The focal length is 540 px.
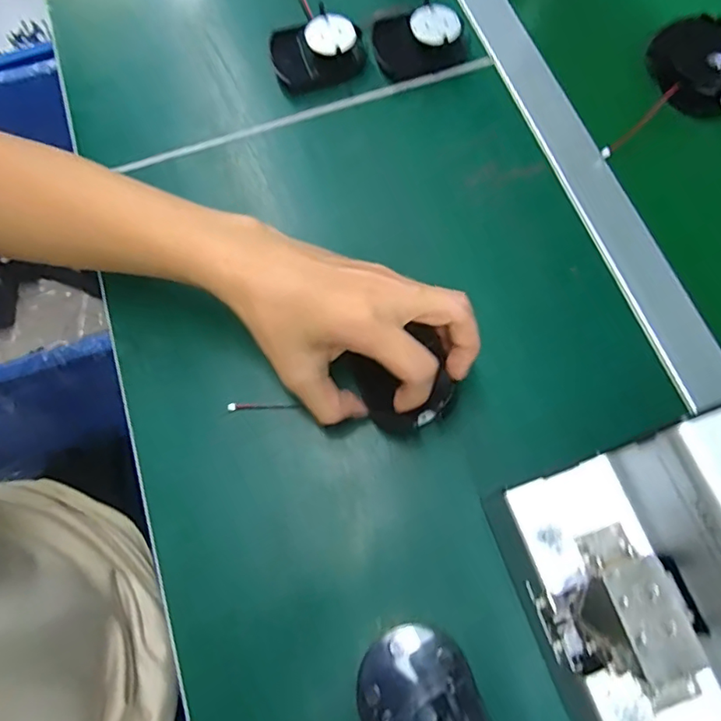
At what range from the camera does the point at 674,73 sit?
0.420 metres

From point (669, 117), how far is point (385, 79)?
932mm

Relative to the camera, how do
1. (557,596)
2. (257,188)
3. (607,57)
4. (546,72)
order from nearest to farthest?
(557,596)
(257,188)
(546,72)
(607,57)

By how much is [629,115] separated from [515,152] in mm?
1018

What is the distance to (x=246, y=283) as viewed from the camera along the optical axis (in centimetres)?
30.5

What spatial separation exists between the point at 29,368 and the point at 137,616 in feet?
0.966

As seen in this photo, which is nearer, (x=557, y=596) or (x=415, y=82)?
(x=557, y=596)

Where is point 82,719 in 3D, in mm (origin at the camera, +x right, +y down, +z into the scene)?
(-170, 218, 339)

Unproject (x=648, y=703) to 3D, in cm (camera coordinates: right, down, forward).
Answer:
(12.1, 14.4, 22.7)

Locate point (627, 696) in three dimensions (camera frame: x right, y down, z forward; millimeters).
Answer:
(114, 142, 230)

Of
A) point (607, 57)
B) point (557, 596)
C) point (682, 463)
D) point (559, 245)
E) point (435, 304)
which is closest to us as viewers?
point (682, 463)

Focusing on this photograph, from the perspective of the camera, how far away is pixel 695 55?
410mm

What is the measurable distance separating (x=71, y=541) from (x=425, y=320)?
1.078 ft

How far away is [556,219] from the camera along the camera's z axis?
0.386 meters

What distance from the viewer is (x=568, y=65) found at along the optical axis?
1.188m

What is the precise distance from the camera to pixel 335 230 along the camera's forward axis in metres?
0.411

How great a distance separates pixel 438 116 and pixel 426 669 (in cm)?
39.2

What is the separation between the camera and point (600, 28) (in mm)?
1104

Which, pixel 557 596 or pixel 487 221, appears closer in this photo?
pixel 557 596

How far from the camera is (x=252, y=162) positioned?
0.427 metres

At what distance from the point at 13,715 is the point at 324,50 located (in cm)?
47.9

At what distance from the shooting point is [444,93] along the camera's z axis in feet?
1.447
